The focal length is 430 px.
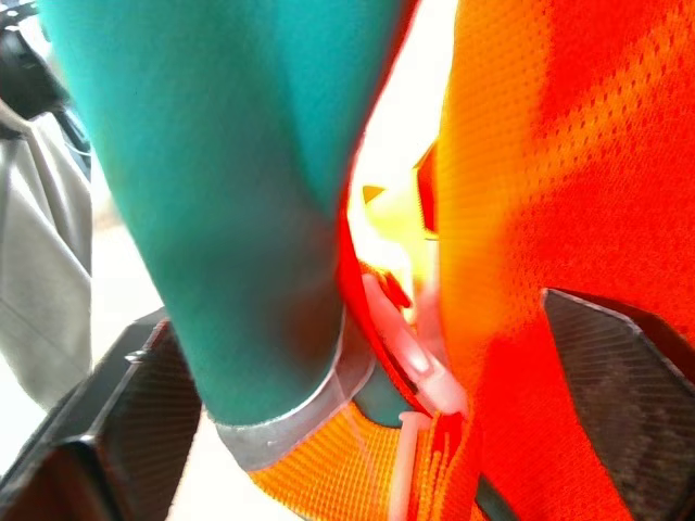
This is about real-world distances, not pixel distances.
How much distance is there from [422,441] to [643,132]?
0.078 metres

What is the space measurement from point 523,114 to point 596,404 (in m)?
0.064

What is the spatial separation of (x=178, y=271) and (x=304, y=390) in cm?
2.9

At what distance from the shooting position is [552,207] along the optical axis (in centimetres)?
10.3

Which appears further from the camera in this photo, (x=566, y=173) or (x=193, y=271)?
(x=566, y=173)

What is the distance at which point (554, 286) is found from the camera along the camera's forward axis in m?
0.105

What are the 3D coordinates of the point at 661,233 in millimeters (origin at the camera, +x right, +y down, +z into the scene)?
(69, -6, 91)

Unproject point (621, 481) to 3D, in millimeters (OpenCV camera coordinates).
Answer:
(48, 38, 72)

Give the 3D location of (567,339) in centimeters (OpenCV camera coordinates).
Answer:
(4.7, 1.6, 8.9)

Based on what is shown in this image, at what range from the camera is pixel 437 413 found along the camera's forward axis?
0.089 m

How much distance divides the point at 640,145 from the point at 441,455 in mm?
76

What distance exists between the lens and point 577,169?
0.096 m

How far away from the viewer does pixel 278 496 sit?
0.297 ft

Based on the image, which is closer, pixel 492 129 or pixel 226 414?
pixel 226 414

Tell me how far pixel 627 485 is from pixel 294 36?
0.293ft

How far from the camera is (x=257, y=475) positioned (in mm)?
90

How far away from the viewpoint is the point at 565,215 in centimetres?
10.2

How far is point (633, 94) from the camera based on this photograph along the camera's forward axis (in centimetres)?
8.6

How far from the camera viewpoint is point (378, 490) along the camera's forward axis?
0.293 feet

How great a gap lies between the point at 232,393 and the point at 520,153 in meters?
0.084
